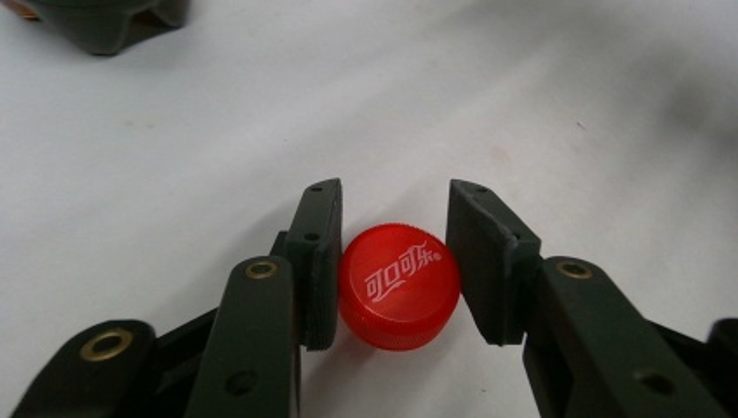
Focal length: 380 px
> Do you know how wide the red bottle cap is?
2.8 cm
> Can you tell how far the red bottle cap is from the camera?
8.7 cm
